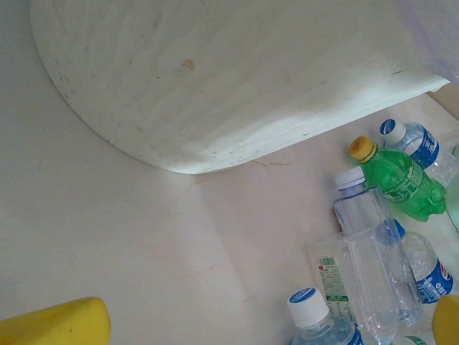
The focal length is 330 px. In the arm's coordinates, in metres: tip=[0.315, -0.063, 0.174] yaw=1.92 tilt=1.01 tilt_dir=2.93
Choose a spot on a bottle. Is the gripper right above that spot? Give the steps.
Bottle: at (409, 138)
Where the gripper would land: (110, 313)
Gap right in the picture ≈ 0.344 m
Gap up in the picture ≈ 0.225 m
Picture right, in the arm's axes = (cos(yaw), sin(yaw)) = (cos(1.92), sin(1.92)) = (-0.342, 0.940)
Picture up, in the arm's axes = (-sin(yaw), cos(yaw)) = (-0.940, -0.342)
Move = gap right · picture right + gap up · picture up = 0.344 · (-0.342, 0.940) + 0.225 · (-0.940, -0.342) = (-0.329, 0.246) m
New position = tip + move = (0.315, -0.063) + (-0.329, 0.246) = (-0.014, 0.183) m
Length of the move = √((-0.329)² + 0.246²) = 0.411 m
Lined up (within 0.02 m)? 0.411 ≥ 0.02, so no
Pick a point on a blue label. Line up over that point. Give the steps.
Blue label: at (435, 285)
Where the gripper would land: (110, 313)
Gap right in the picture ≈ 0.357 m
Gap up in the picture ≈ 0.028 m
Picture right, in the arm's axes = (cos(yaw), sin(yaw)) = (cos(1.92), sin(1.92)) = (-0.342, 0.940)
Picture up, in the arm's axes = (-sin(yaw), cos(yaw)) = (-0.940, -0.342)
Move = gap right · picture right + gap up · picture up = 0.357 · (-0.342, 0.940) + 0.028 · (-0.940, -0.342) = (-0.148, 0.326) m
New position = tip + move = (0.315, -0.063) + (-0.148, 0.326) = (0.167, 0.263) m
Length of the move = √((-0.148)² + 0.326²) = 0.358 m
Lined up before moving (within 0.02 m)? 0.358 ≥ 0.02, so no
